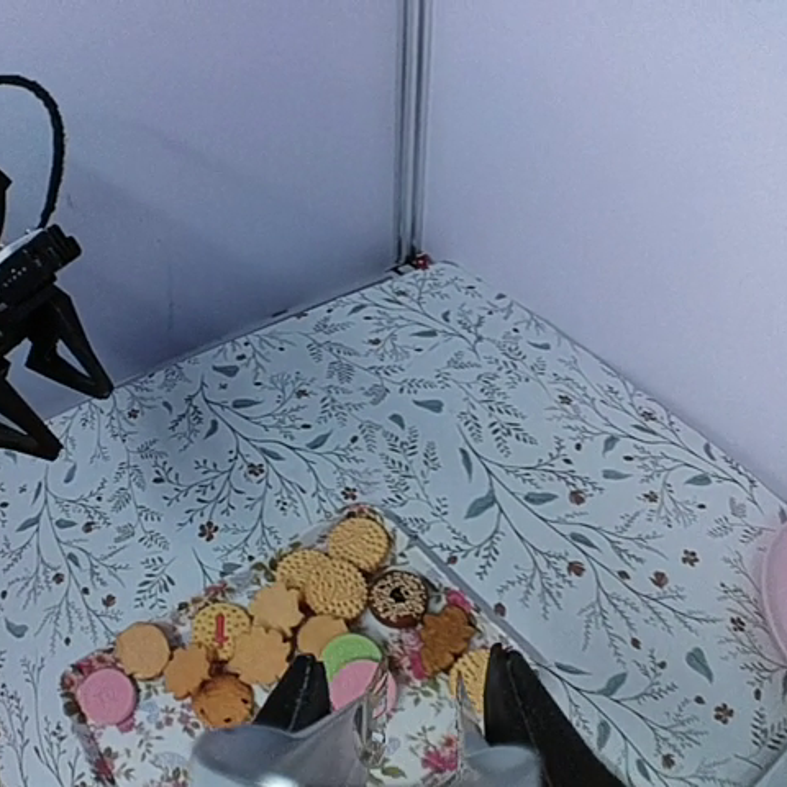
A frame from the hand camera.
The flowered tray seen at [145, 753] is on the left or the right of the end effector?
Left

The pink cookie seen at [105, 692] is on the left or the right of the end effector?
Left

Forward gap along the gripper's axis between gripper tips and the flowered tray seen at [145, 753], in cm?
10.2 cm

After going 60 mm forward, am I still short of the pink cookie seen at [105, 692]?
Yes

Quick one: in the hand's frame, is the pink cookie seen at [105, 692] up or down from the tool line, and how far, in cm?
Down by 24.4 cm

